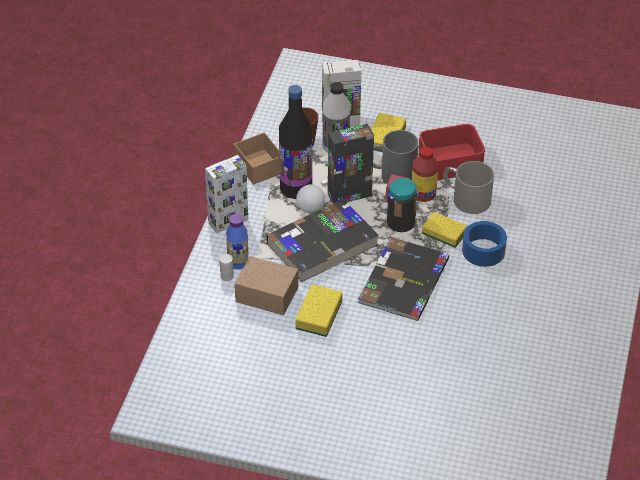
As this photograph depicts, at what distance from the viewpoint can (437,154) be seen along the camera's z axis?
3.87m

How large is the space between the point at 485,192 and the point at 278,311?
1.864 ft

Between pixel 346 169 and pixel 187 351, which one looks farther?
pixel 346 169

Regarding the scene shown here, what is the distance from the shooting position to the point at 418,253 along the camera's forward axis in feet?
11.91

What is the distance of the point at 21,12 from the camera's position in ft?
18.35

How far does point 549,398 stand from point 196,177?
1.94 meters

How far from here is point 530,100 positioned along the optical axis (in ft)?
13.19

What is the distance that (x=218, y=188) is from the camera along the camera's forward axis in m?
3.60

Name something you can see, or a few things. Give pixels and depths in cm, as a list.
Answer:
- bottle (295, 146): 365.2 cm
- box (226, 192): 361.9 cm

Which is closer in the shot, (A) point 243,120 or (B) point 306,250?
(B) point 306,250

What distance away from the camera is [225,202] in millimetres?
3638

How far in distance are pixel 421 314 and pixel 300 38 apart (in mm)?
2173

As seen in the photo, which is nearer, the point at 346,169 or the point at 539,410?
the point at 539,410

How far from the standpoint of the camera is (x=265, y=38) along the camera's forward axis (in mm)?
5497

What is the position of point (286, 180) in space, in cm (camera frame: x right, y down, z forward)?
(-7.7, -13.7, 373.6)

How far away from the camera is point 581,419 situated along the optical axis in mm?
3318

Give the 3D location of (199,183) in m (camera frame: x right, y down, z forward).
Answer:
(-0.372, -0.174, 4.995)

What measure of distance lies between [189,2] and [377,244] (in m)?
2.22
